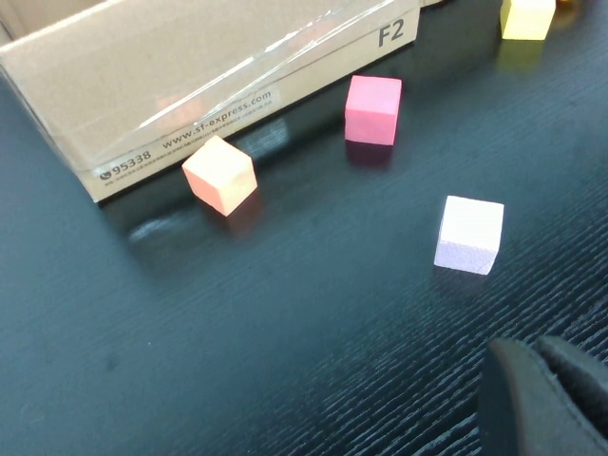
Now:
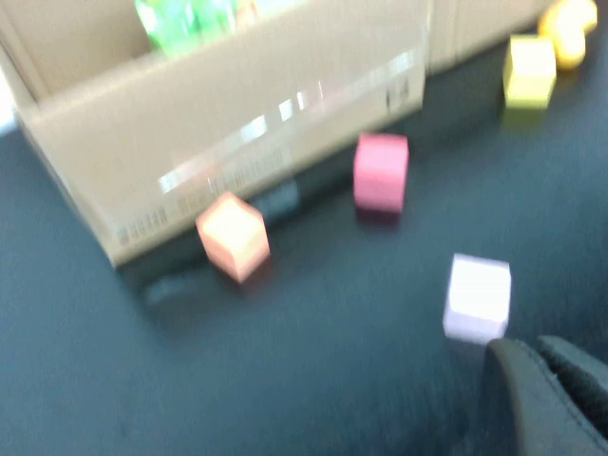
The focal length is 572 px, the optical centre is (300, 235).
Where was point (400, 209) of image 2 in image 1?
[392, 147]
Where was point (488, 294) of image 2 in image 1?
[479, 225]
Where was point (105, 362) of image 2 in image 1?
[93, 300]
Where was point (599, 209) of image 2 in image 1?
[596, 144]
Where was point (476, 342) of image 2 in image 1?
[467, 276]
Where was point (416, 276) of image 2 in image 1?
[407, 213]
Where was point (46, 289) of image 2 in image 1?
[33, 231]
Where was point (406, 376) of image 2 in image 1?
[395, 310]
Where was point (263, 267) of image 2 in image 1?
[252, 205]
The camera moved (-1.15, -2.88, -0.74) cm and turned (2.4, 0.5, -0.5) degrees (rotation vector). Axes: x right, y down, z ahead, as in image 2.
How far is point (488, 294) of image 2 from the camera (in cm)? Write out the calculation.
In image 1: (479, 225)
Lens distortion: small
Corrected for the turn = (479, 225) rotated by (-2.4, -0.5, 0.5) degrees = (474, 250)
Disparity in y = 250 − 294 = -44 px
Pixels from centre = 250 − 235 = 15 px
Depth = (focal length × move down − pixels from centre × move ahead) / disparity = (572 × (-2.88) − 15 × (-0.74)) / (-44) = (-1647.36 − (-11.1)) / (-44) = -1636.26 / (-44) = 37.2 cm
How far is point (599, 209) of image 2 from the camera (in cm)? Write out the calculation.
In image 1: (596, 144)
Lens distortion: small
Corrected for the turn = (596, 144) rotated by (-2.4, -0.5, 0.5) degrees = (589, 171)
Disparity in y = 171 − 209 = -38 px
Pixels from centre = 171 − 235 = -64 px
Depth = (focal length × move down − pixels from centre × move ahead) / disparity = (572 × (-2.88) − (-64) × (-0.74)) / (-38) = (-1647.36 − 47.36) / (-38) = -1694.72 / (-38) = 44.6 cm
